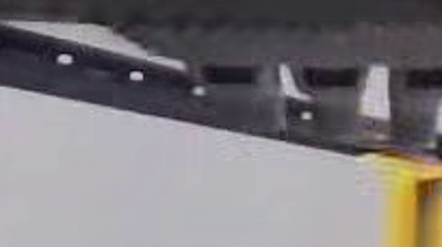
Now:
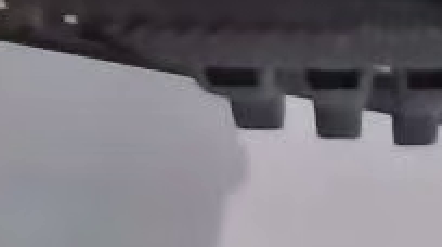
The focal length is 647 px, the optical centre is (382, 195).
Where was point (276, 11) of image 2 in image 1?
on the gripper
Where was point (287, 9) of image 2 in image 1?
on the gripper
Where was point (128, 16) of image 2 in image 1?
on the gripper
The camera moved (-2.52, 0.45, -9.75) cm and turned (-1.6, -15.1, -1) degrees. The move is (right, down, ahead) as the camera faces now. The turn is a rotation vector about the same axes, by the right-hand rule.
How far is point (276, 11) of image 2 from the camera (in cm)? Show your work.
In image 1: it moves with the camera, so can't triangulate
Estimated depth ≈ 6.1 cm
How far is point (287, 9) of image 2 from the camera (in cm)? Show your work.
In image 1: it moves with the camera, so can't triangulate
Estimated depth ≈ 6.0 cm
